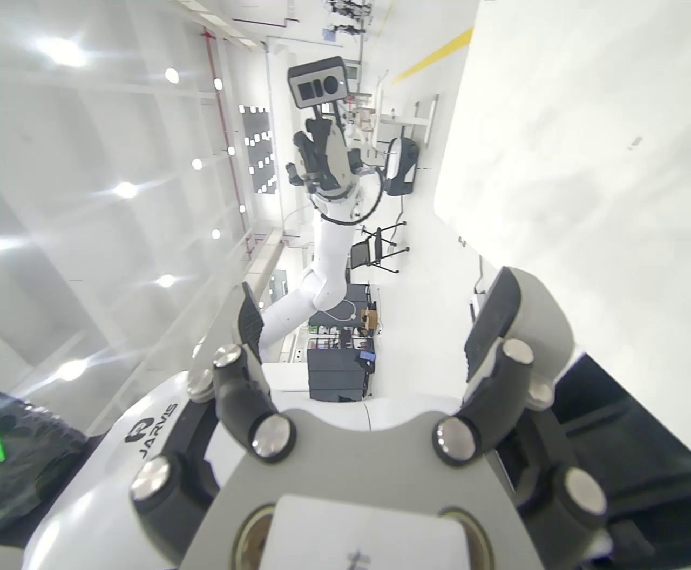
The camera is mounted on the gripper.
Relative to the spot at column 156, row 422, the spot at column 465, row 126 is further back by 0.21 m.
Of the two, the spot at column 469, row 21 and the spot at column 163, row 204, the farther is the spot at column 163, row 204.
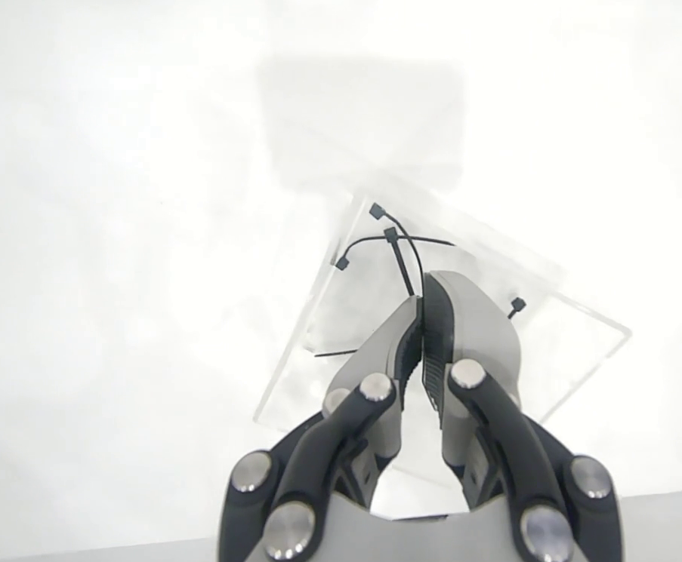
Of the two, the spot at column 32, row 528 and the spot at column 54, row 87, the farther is the spot at column 32, row 528.
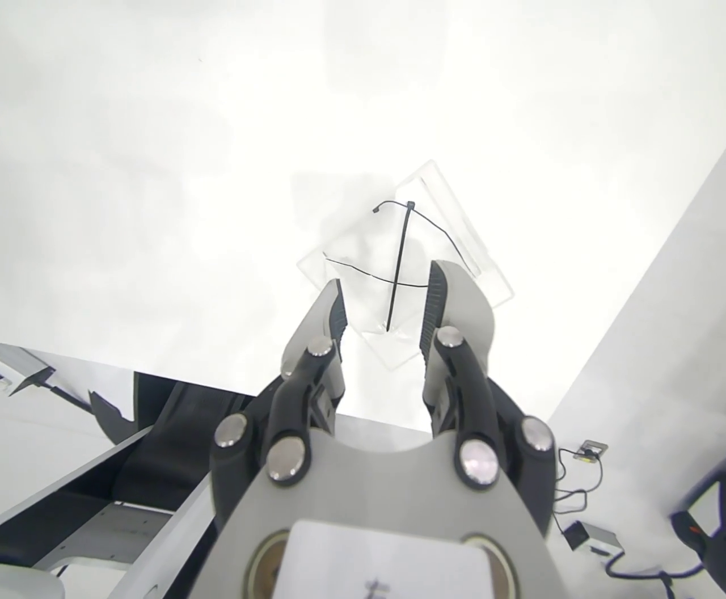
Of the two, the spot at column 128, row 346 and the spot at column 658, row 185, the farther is the spot at column 128, row 346.
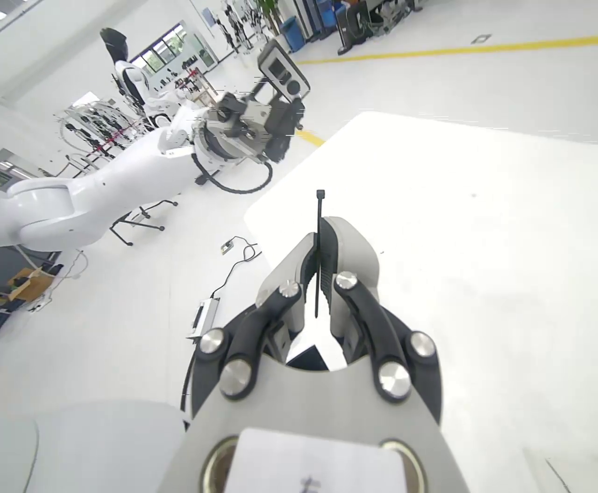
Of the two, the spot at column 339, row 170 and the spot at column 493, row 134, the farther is the spot at column 339, row 170.
